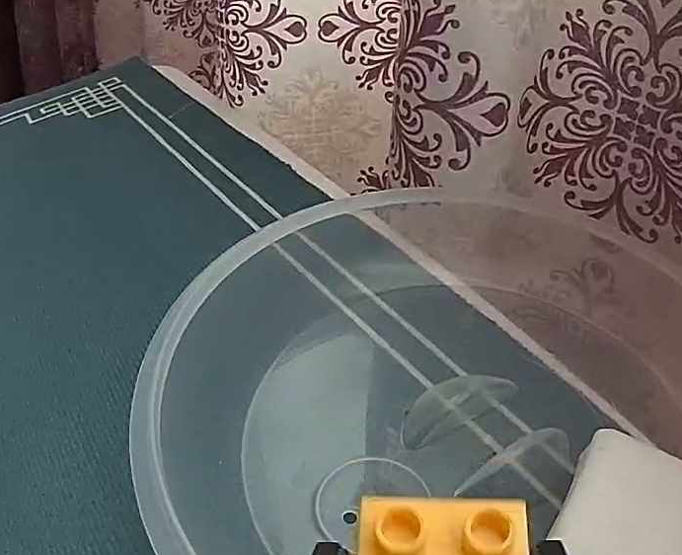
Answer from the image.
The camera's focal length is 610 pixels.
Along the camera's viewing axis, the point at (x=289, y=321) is twenty-four centimetres out.
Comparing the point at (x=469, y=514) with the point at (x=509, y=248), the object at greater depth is the point at (x=509, y=248).
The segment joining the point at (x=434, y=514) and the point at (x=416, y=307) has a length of seventeen centimetres.
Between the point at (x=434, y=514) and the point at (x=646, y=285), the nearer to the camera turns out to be the point at (x=434, y=514).
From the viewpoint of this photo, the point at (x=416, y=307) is twenty-five centimetres away.
